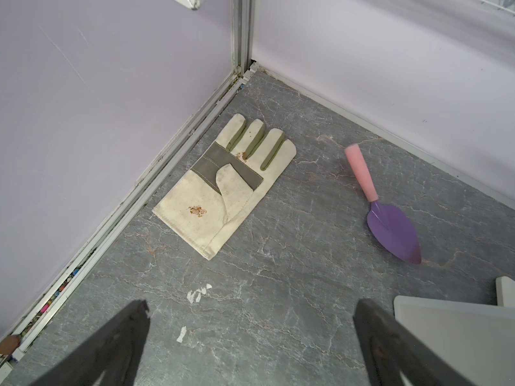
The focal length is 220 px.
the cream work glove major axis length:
10.0 inches
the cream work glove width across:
5.2 inches
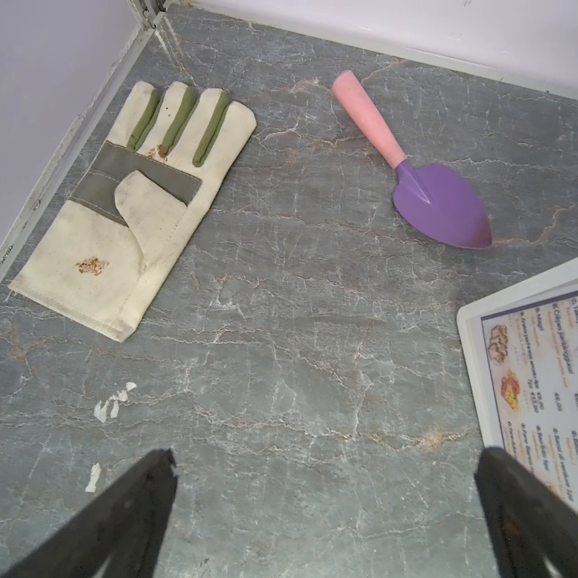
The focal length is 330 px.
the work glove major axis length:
10.0 inches
